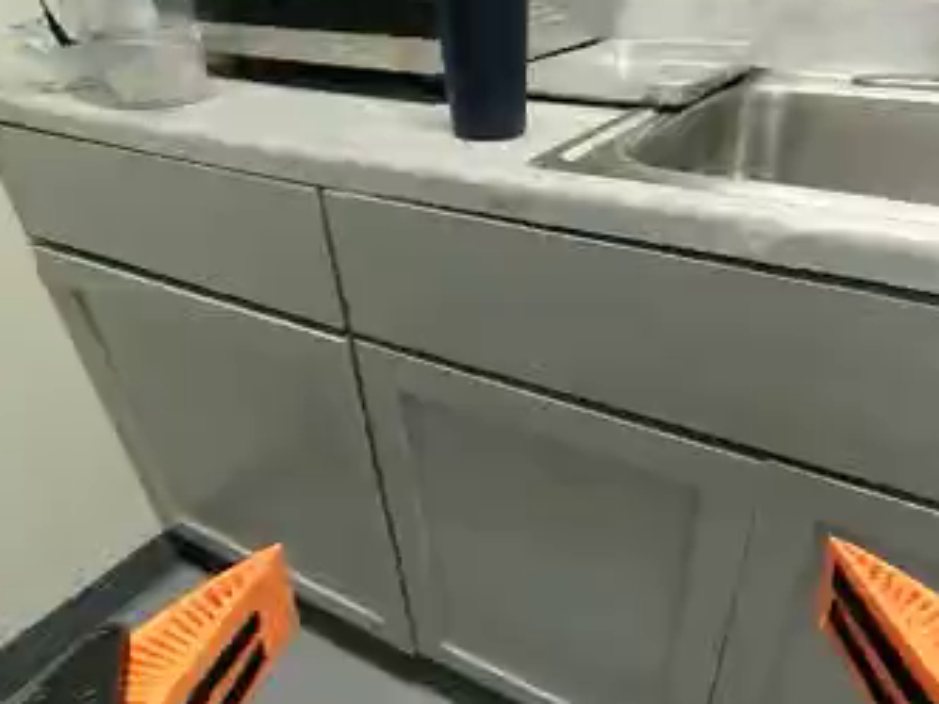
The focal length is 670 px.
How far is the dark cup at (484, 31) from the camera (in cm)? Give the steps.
Actual size ≈ 7.2 cm
Endpoints: (439, 31), (524, 31)
Apparent size = 524 − 439 = 85 px
Distance = focal length × actual size ÷ apparent size = 670 × 7.2 ÷ 85 = 56.8 cm
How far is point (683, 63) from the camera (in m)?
0.921
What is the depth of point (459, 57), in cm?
58.4
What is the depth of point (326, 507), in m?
0.931
